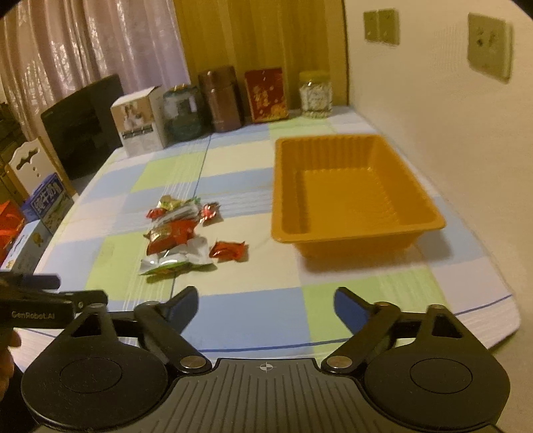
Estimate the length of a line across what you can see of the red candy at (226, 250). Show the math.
Actual size ≈ 4.7 cm
Edge pixels: (210, 250), (245, 251)
Size in pixels = √((245 − 210)² + (251 − 250)²) = 35 px
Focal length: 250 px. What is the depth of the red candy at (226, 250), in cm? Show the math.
Depth = focal length × actual size ÷ size in pixels = 250 × 4.7 ÷ 35 = 33.6 cm
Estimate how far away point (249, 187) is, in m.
0.463
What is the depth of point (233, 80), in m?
0.602
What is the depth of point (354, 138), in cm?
42.7
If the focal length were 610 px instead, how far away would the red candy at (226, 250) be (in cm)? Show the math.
Depth = focal length × actual size ÷ size in pixels = 610 × 4.7 ÷ 35 = 81.9 cm
